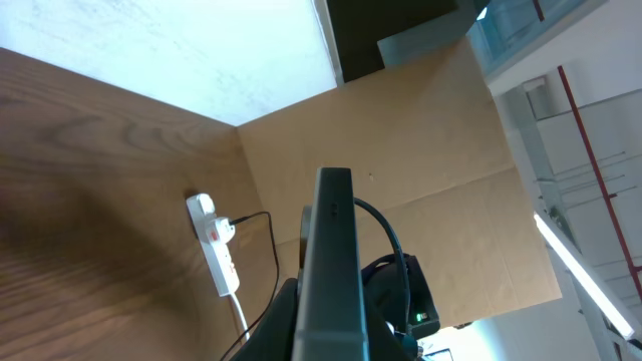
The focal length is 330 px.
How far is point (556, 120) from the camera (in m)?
2.848
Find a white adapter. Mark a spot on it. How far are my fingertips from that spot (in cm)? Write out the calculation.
Where the fingertips would meet: pixel (320, 296), depth ≈ 9.5 cm
White adapter: pixel (215, 230), depth ≈ 61.2 cm
Ahead = object depth - fingertip depth = 61.2 - 9.5 = 51.7 cm
Right of the fingertips ≈ -20.3 cm
Down from the fingertips ≈ 5.9 cm
Total distance = √(ahead² + right² + down²) = √(51.7² + (-20.3)² + 5.9²) = 55.9 cm
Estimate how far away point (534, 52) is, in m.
2.148
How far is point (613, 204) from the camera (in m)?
2.776
